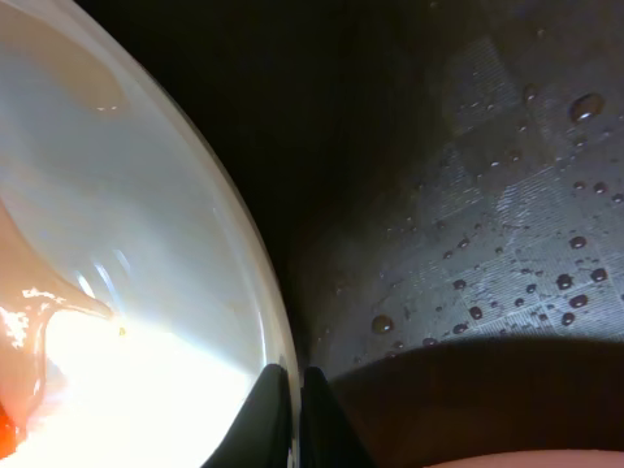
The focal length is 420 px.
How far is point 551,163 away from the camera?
7.7cm

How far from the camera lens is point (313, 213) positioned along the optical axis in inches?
3.44

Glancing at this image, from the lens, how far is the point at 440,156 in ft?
0.26

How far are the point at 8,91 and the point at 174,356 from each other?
72 millimetres

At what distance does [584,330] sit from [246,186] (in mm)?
76

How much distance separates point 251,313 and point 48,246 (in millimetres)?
53

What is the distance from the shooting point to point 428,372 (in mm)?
98

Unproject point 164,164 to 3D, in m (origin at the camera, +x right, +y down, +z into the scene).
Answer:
(-0.031, -0.015, 0.087)

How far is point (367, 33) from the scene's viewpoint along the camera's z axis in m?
0.07

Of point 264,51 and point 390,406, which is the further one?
point 390,406

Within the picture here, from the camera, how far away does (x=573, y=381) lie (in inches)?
3.66

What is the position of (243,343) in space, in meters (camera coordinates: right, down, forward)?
(-0.017, 0.027, 0.102)

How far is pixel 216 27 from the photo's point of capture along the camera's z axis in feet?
0.25

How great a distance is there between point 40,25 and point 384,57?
67 mm

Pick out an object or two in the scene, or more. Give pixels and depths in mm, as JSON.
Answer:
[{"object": "brown tray floor", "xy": [531, 195], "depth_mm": 80}]

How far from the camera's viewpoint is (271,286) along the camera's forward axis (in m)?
0.10

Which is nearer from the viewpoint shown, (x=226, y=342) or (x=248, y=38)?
(x=248, y=38)
